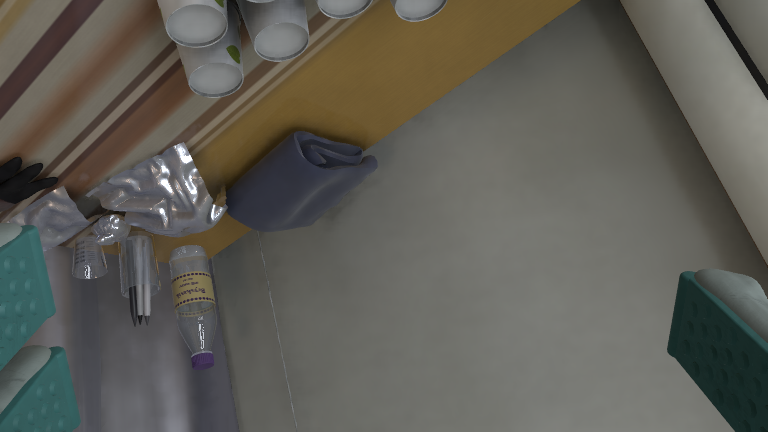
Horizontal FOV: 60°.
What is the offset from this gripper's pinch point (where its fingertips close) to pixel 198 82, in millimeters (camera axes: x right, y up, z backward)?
(-177, 150, -509)

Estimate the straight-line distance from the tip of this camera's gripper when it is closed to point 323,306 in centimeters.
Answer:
93.6

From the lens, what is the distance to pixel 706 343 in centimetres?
12.0

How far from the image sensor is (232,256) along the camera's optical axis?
122.1cm

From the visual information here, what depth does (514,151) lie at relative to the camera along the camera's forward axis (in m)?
0.890

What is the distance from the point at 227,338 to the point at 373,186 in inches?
15.87

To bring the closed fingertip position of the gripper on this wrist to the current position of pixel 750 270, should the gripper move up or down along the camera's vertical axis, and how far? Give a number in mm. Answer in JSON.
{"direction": "down", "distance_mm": 36}

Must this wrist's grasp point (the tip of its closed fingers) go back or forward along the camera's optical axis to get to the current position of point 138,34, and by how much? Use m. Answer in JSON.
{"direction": "forward", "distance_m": 0.533}

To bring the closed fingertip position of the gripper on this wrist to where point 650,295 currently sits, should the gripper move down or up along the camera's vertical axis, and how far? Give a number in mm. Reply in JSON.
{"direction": "down", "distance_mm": 69}

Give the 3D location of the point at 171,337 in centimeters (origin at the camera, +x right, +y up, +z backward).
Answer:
(-40.3, -23.1, -125.6)

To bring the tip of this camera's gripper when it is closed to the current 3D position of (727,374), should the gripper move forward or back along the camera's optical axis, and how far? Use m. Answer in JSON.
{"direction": "back", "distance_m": 0.017}

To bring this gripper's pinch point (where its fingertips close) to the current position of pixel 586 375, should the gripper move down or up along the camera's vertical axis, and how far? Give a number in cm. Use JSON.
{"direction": "down", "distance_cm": 16.6}

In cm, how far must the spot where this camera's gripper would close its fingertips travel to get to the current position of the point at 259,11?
52.2

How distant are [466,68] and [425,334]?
0.366m

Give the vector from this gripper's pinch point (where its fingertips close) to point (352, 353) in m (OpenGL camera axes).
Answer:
(-0.045, -0.187, -0.867)

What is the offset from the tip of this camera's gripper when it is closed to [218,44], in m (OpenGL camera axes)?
(-0.153, 0.182, -0.492)

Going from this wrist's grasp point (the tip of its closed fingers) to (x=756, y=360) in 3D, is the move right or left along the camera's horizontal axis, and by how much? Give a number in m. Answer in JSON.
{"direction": "right", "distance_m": 0.061}

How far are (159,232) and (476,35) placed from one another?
0.520 m

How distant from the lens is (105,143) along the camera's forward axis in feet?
2.633

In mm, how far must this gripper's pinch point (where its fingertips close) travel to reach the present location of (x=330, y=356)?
919
